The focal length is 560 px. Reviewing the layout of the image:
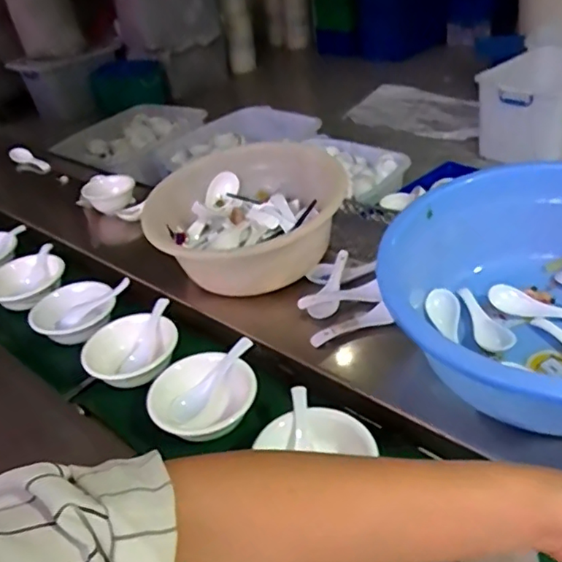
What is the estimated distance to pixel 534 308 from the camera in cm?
60.4

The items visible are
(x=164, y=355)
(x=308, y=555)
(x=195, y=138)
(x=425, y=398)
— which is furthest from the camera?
(x=195, y=138)

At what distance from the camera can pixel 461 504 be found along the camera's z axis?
28.3 cm

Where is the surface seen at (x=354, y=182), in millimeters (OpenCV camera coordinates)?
(272, -367, 2074)

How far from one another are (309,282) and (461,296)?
0.198m

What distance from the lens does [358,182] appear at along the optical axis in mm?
2073

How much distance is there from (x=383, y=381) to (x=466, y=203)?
0.220 meters

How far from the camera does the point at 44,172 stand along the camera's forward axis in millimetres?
1287

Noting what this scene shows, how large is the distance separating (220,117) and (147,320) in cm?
224.3

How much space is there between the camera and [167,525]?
253mm

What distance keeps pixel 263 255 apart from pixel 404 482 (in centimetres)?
39.1

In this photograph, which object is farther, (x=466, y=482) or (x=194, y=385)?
(x=194, y=385)

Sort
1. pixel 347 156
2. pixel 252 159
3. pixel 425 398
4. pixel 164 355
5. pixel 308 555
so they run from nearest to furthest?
pixel 308 555 → pixel 425 398 → pixel 164 355 → pixel 252 159 → pixel 347 156

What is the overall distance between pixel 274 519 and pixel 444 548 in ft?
0.302

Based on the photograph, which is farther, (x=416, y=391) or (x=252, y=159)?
(x=252, y=159)

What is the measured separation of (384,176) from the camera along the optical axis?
209.8 cm

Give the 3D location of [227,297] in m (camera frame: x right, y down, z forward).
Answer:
(-0.070, 0.021, 0.727)

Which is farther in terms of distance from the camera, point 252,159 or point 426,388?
point 252,159

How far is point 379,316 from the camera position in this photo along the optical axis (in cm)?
65.9

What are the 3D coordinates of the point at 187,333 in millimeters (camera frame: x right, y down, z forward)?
(-116, 65, 695)

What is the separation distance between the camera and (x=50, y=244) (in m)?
0.886

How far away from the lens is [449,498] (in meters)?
0.285

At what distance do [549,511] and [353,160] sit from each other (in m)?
2.095
